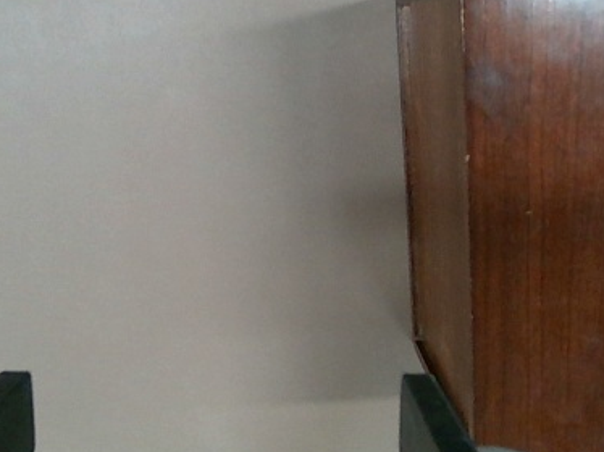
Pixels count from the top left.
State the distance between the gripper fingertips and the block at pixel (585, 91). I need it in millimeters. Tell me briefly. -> About 316 mm from the block at pixel (585, 91).
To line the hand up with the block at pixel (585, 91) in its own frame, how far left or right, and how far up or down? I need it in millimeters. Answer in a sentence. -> It's 209 mm right and 91 mm up in the gripper's frame.
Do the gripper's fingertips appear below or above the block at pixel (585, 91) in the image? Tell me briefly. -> In the image, the gripper's fingertips are below the block at pixel (585, 91).
